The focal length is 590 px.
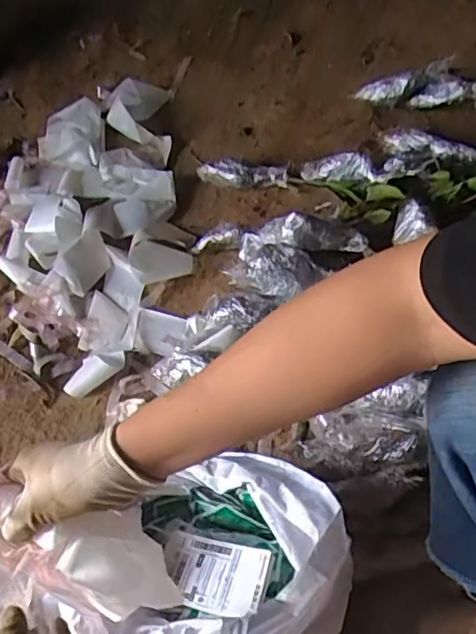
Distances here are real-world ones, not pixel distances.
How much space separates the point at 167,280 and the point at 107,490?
2.089 feet

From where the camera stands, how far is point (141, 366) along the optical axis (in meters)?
0.92

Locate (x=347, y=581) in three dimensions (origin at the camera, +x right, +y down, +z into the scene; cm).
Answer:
(10.8, 26.1, 56.6)

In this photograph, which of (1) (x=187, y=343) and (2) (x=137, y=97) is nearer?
(1) (x=187, y=343)

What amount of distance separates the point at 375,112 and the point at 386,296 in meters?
0.96

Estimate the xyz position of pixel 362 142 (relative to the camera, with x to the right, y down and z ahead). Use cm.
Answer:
(23.9, -33.6, 117.7)

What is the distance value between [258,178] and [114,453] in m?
0.82

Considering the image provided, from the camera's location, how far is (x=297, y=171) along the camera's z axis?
1.12m

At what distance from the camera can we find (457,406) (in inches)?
14.87

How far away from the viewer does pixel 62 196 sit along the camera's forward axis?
112.8 centimetres

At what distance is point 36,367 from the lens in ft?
3.10

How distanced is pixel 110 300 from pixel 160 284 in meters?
0.09

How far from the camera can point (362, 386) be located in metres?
0.37

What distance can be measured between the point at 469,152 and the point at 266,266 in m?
0.44

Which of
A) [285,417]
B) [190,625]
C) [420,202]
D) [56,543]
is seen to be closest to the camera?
[285,417]

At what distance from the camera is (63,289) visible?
3.306 ft

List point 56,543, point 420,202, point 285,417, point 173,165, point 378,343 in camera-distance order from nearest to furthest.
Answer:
point 378,343 < point 285,417 < point 56,543 < point 420,202 < point 173,165

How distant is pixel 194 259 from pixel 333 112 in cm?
40.8

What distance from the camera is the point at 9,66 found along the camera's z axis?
58.19 inches

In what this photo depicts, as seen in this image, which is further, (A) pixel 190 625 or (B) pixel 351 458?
(B) pixel 351 458

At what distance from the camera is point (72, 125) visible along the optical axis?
1.25m

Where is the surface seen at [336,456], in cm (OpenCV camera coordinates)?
(13.0, 18.4, 76.8)

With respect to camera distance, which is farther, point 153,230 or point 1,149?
point 1,149
